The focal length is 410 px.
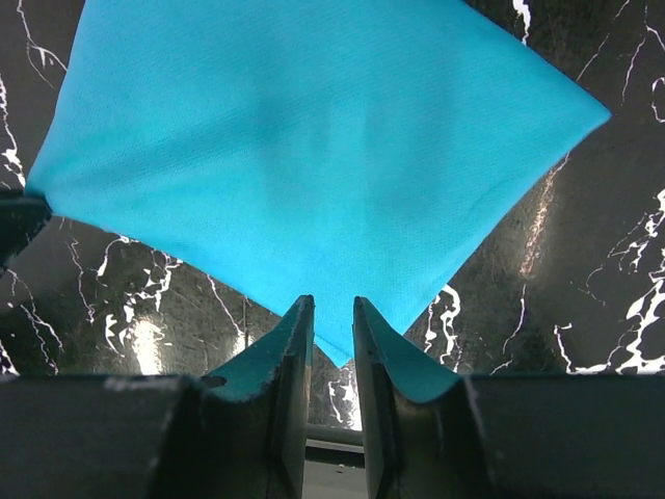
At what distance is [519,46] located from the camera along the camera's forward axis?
0.170 meters

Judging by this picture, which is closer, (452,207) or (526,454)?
(526,454)

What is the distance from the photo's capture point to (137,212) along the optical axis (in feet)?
0.617

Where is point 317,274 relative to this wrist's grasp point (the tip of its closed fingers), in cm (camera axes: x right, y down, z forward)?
(-0.8, -0.8, 6.4)

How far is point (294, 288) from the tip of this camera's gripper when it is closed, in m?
0.070

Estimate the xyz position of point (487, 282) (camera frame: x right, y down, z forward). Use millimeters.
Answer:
(93, 17, 251)

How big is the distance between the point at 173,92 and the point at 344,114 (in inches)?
2.87

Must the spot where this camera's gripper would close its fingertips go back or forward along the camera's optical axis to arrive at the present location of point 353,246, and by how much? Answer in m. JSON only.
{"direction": "forward", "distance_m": 0.056}

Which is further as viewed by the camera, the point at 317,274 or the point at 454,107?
the point at 317,274

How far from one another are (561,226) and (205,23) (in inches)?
8.17

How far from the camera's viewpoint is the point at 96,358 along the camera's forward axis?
0.315 metres

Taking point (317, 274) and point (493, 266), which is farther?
point (493, 266)

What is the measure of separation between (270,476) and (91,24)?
0.579 feet

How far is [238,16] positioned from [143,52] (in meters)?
0.041

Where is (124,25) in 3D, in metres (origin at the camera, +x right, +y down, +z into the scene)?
(-0.084, -0.090, 0.159)

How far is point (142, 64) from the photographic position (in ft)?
0.537

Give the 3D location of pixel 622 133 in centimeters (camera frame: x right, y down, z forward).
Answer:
(14.6, -6.1, 20.5)

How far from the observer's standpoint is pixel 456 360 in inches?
11.06

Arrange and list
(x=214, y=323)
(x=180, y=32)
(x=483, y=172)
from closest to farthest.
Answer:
(x=180, y=32) → (x=483, y=172) → (x=214, y=323)

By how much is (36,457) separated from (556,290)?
0.885 feet

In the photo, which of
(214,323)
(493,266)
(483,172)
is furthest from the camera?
(214,323)

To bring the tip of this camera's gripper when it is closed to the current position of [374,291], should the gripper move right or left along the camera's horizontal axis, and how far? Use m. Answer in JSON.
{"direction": "right", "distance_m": 0.022}

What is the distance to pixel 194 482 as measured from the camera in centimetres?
4.6

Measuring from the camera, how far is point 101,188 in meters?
0.179

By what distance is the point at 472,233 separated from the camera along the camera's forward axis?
201mm

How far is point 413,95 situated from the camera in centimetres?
17.7

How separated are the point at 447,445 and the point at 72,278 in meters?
0.306
